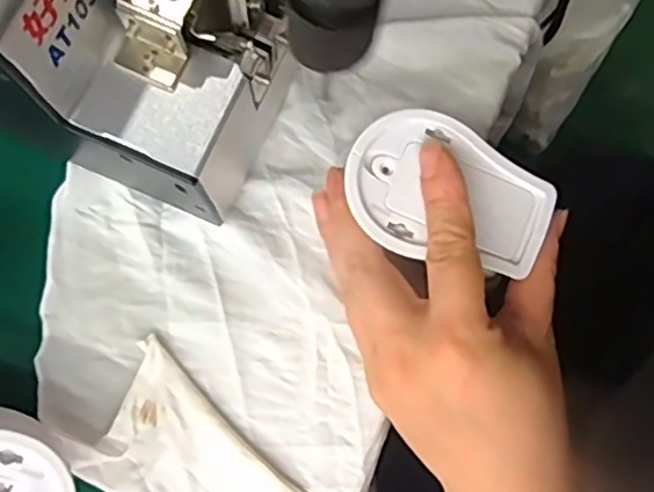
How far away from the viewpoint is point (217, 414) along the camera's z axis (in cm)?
32.1

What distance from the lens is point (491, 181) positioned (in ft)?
0.988

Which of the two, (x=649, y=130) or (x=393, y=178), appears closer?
(x=393, y=178)

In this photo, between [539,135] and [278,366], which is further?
[539,135]

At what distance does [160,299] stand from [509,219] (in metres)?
0.166

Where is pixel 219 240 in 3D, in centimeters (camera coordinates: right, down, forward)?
(-5.2, -0.3, 34.0)

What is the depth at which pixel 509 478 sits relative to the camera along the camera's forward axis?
10.69 inches

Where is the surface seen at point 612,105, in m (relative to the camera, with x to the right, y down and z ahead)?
(0.438, -0.216, 1.068)

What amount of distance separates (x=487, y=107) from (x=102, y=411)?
0.241 m

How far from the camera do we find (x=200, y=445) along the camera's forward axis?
0.316 m

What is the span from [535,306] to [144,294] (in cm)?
18.0

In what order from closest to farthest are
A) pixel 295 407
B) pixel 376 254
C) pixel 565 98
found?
pixel 376 254
pixel 295 407
pixel 565 98

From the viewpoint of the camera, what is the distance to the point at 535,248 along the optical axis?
30.0 centimetres

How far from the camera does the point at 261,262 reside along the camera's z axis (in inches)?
13.29

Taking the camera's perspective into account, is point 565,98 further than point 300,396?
Yes

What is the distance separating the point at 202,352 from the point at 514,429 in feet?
0.482

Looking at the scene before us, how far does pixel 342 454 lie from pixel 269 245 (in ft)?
0.343

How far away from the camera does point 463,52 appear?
0.359 meters

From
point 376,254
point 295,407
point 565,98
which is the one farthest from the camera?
point 565,98

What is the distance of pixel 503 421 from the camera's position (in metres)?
0.267

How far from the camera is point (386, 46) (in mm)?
362

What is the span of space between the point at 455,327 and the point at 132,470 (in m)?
0.163

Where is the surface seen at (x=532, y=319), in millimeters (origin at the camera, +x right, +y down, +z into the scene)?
(87, 31, 294)
